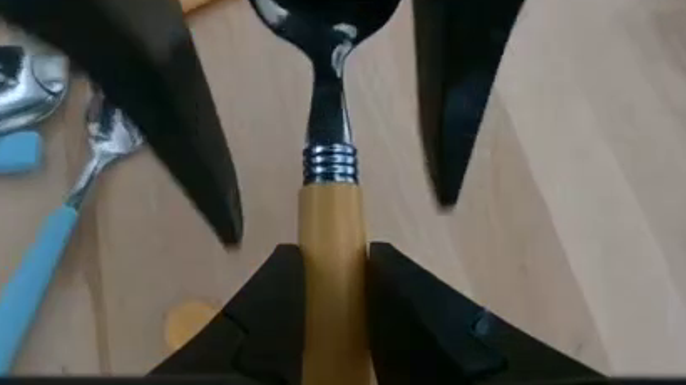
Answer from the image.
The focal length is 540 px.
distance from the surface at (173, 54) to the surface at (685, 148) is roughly 26 cm
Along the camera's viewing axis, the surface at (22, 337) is 17 cm out.
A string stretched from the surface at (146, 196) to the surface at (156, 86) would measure 10 cm.
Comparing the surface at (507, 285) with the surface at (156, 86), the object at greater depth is the surface at (507, 285).
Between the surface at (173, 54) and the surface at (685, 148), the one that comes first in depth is the surface at (173, 54).
